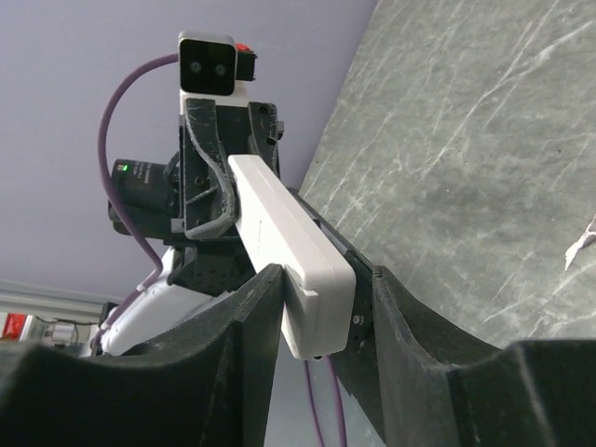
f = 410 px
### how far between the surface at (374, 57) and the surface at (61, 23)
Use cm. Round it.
45 centimetres

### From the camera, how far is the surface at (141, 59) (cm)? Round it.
63 centimetres

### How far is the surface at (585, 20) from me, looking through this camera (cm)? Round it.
31 centimetres

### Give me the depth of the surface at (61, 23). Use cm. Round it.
59 centimetres

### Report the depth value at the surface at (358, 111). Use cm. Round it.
62 centimetres

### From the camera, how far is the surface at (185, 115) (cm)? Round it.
29 centimetres

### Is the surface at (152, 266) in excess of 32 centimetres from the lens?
yes

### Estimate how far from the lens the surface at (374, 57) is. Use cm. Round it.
62 centimetres

